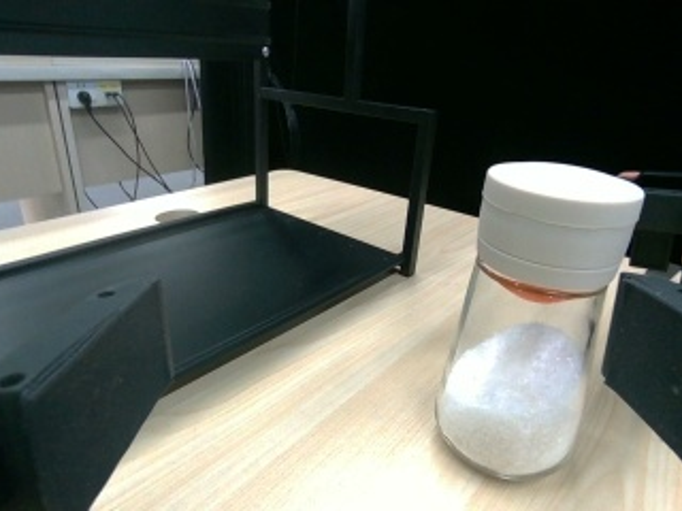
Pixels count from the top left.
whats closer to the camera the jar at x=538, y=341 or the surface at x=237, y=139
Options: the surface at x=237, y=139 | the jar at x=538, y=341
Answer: the jar at x=538, y=341
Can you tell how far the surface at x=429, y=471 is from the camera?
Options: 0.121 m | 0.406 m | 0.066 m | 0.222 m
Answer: 0.222 m
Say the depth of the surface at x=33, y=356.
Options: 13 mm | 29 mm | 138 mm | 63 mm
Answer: 63 mm
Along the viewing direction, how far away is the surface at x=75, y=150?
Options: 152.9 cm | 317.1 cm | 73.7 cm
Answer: 152.9 cm
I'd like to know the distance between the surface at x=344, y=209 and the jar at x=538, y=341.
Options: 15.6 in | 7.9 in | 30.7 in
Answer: 15.6 in
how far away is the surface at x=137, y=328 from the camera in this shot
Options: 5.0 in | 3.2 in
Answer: 3.2 in
